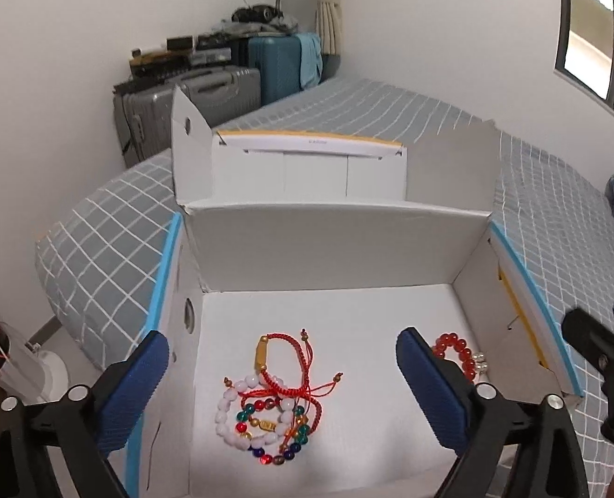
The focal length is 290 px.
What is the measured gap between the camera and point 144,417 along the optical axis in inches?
4.60

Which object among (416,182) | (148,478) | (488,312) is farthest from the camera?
(416,182)

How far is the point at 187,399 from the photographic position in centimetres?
20.4

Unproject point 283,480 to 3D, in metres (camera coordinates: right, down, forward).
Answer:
(-0.015, 0.194, 0.182)

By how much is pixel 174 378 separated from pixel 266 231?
5.94 inches

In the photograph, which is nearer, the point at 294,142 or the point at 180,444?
the point at 180,444

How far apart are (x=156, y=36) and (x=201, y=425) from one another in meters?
1.048

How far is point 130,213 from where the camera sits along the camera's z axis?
38.9 cm

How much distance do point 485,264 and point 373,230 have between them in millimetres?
153

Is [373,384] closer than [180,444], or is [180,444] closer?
[180,444]

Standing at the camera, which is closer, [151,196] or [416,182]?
[151,196]

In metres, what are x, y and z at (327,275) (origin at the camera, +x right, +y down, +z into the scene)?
(0.023, 0.029, 0.316)

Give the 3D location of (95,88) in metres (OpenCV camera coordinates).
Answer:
(-0.615, -0.494, 0.576)

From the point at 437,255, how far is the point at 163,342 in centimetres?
30.6

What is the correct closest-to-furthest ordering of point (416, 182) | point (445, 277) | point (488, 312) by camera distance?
1. point (488, 312)
2. point (445, 277)
3. point (416, 182)

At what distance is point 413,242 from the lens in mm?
297

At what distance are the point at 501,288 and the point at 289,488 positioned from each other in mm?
292

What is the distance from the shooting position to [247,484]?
17.5 cm

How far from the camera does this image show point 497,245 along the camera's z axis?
27.2 cm

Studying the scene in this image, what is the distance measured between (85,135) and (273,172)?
2.209 feet

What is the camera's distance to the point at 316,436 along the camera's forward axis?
0.215m

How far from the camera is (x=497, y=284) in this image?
27.2 centimetres

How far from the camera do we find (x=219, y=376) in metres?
0.245
